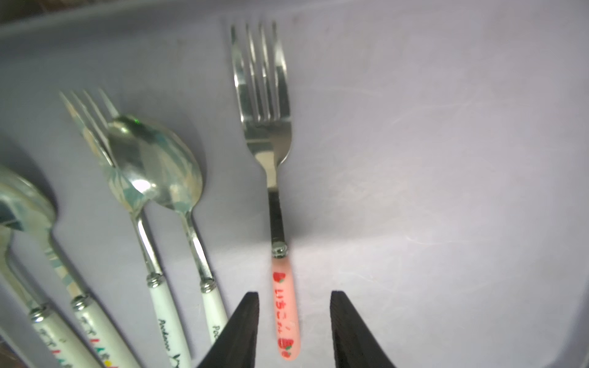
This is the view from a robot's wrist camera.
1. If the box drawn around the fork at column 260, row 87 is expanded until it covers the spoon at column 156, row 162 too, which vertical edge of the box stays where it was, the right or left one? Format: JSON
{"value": "right"}
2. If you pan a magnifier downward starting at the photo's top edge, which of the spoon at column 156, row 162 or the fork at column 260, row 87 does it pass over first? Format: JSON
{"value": "the fork"}
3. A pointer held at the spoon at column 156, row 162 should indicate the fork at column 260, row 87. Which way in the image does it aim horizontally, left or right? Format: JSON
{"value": "right"}
